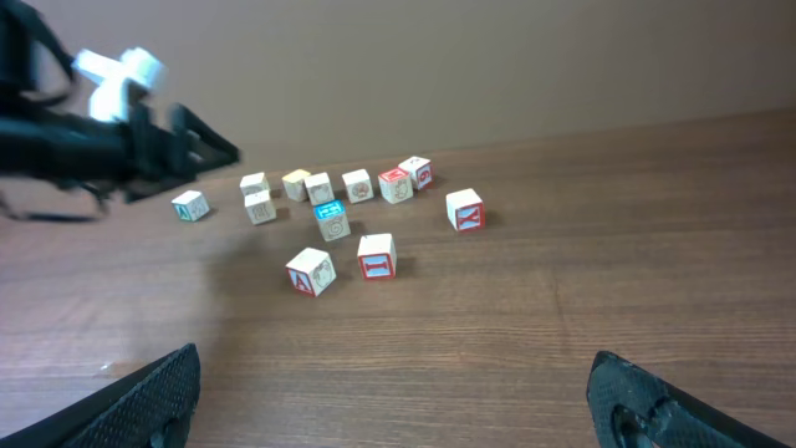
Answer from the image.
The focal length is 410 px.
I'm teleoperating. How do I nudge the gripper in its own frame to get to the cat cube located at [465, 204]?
right: 69 millimetres, down: 78 millimetres, forward: 300 millimetres
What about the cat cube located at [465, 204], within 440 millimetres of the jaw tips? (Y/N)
Y
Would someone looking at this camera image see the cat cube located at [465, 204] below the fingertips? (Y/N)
N
